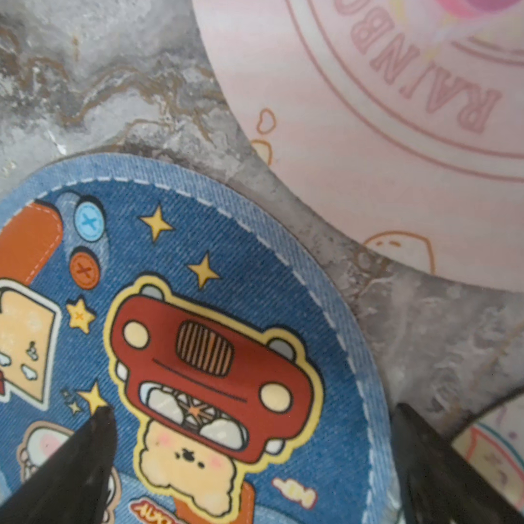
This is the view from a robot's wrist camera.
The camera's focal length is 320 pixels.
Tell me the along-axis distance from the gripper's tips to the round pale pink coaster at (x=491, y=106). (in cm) 1.9 centimeters
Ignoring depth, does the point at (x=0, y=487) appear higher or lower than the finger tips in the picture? lower
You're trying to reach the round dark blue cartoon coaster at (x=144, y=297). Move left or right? left
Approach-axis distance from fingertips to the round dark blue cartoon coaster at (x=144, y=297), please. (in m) 0.030 meters
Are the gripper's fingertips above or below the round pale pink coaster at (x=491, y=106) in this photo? below
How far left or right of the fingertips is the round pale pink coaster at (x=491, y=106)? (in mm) right: 54 millimeters
